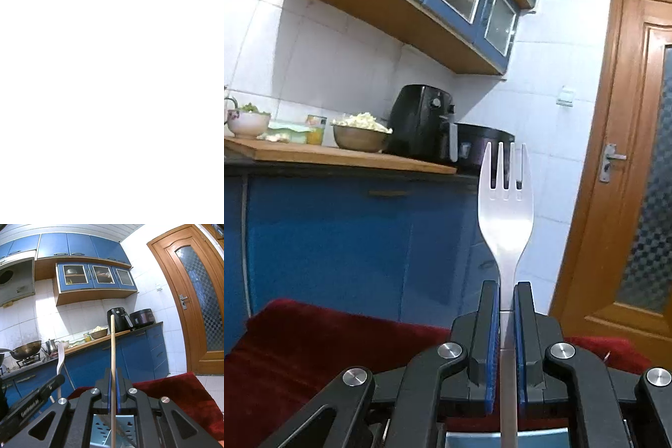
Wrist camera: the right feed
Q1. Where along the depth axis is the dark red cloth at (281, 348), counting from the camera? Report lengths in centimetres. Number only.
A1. 30.7

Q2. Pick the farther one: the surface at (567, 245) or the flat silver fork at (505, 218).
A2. surface at (567, 245)

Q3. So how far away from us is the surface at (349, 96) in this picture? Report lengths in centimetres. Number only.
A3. 109.5

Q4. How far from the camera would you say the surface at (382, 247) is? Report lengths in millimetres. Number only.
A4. 765

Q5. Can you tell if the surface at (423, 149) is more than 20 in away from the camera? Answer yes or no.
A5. Yes.

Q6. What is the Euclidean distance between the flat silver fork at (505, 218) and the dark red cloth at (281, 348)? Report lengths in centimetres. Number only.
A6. 32.3

